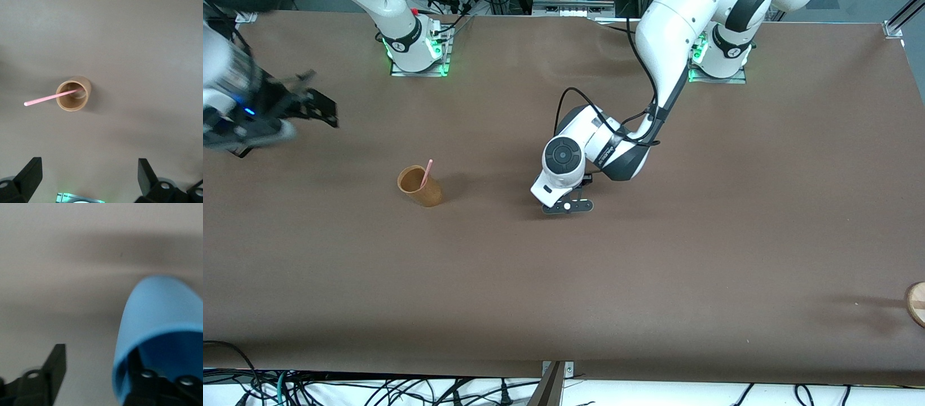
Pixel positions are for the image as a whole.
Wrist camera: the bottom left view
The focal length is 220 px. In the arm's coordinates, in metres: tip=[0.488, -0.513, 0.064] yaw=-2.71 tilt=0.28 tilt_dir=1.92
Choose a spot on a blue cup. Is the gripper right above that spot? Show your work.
Blue cup: at (181, 328)
Where the gripper would land: (101, 306)
Error right in the image ~ 0.052 m
Error up in the image ~ 0.042 m, ignoring height (the point only appears below the landing spot because of the viewpoint)
Image right, in the arm's axes = (cos(yaw), sin(yaw)) = (cos(-2.71), sin(-2.71)) = (-0.908, -0.418)
Image up, in the arm's axes = (-sin(yaw), cos(yaw)) = (0.418, -0.908)
Move = error right * image right + error up * image up = 0.052 * (-0.908, -0.418) + 0.042 * (0.418, -0.908) = (-0.030, -0.060) m
Target = tip + move = (0.488, -0.513) + (-0.030, -0.060) = (0.458, -0.573) m
Length of the move = sqrt((-0.030)**2 + (-0.060)**2) = 0.067 m
Lined up (within 0.02 m)? 0.067 >= 0.02, so no
